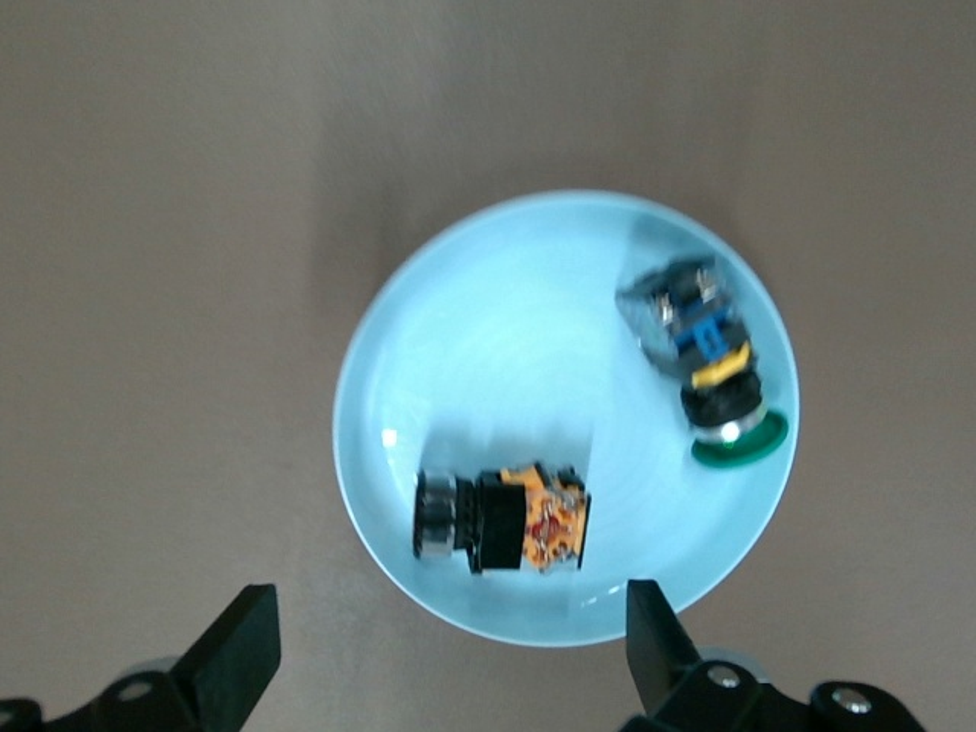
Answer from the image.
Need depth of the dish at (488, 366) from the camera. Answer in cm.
23.4
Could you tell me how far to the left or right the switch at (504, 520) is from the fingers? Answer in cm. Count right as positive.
1.4
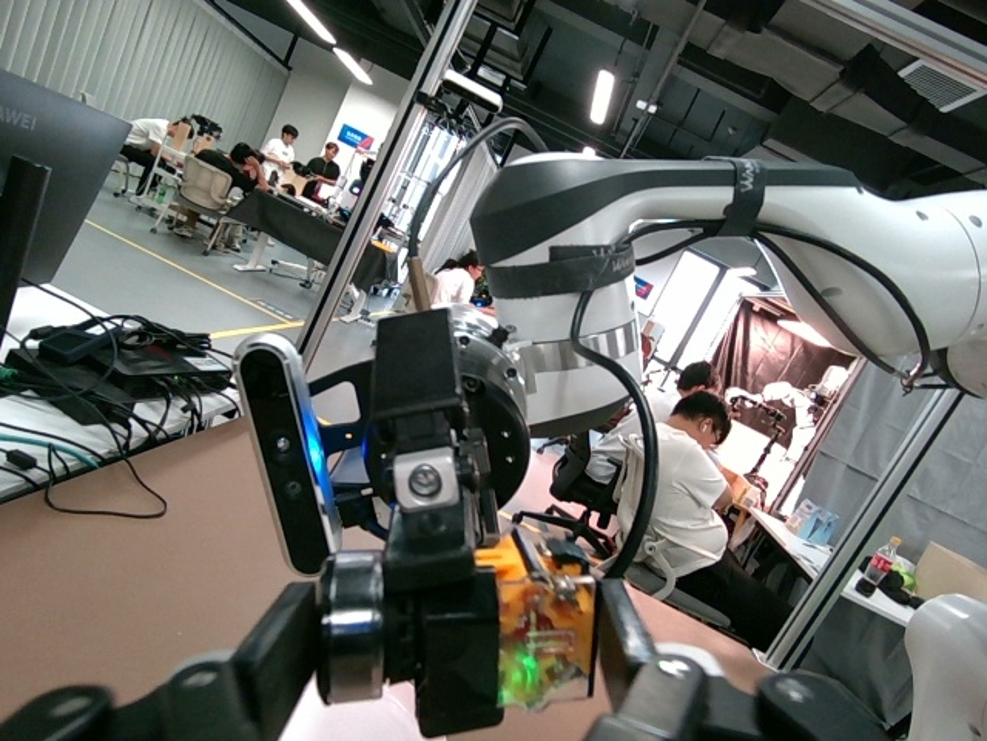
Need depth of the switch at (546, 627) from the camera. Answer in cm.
14.1
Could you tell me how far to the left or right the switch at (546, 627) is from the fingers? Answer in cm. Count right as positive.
2.2
